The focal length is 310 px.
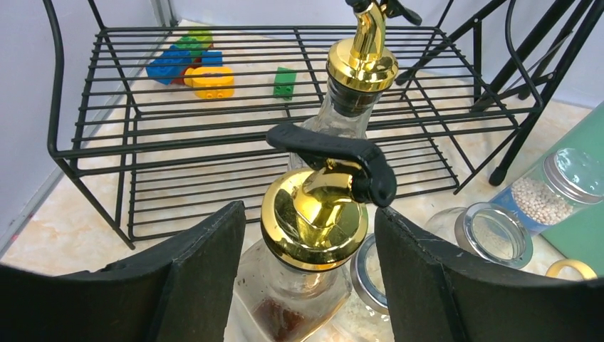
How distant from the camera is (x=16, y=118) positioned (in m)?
0.356

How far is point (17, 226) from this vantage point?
37.3cm

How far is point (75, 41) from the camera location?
1.376 feet

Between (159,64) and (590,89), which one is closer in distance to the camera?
(159,64)

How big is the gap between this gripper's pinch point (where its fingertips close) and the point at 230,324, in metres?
0.222

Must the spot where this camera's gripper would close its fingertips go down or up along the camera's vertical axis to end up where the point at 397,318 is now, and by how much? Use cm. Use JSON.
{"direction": "down", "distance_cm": 3.3}

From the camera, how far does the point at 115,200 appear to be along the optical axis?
14.35 inches

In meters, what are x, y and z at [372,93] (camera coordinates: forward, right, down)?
(0.149, 0.032, -0.037)

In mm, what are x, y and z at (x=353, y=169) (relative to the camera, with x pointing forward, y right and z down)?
(72, 11, 0)

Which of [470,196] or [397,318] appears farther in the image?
[470,196]

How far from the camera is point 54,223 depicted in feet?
1.117

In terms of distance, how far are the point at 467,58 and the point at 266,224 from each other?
2.061 ft

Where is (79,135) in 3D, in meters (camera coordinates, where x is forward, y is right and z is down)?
(0.245, -0.183, -0.029)

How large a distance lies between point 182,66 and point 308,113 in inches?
8.10

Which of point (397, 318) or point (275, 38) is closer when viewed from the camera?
point (397, 318)

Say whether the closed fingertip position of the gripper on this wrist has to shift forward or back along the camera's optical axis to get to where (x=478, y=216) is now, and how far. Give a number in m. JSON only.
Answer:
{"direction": "forward", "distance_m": 0.150}

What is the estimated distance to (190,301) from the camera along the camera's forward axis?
8.4 centimetres

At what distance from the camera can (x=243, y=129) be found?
45.6cm

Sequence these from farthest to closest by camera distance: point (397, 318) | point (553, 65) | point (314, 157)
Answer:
point (553, 65), point (397, 318), point (314, 157)

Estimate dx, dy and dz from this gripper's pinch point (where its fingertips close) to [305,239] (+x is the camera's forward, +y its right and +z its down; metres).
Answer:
(-0.054, 0.000, 0.002)

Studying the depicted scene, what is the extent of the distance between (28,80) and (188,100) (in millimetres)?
184

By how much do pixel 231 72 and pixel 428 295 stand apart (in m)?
0.470

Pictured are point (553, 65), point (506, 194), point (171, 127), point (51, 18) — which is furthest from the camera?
point (553, 65)

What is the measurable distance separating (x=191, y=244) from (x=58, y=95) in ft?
0.661

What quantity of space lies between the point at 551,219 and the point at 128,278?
0.385 meters

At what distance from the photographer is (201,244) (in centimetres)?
9.2

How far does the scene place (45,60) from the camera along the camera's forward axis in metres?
0.378
